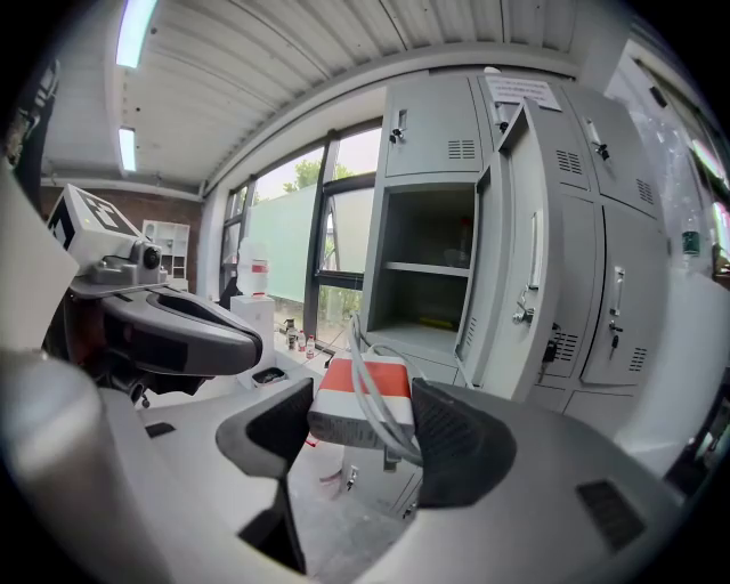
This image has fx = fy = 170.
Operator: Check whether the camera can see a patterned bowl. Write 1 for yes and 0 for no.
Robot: 0
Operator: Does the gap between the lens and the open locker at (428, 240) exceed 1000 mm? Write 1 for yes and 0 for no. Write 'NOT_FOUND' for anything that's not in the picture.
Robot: 0
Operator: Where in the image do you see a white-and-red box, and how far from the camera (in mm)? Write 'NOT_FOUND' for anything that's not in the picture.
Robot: (343, 416), 69 mm
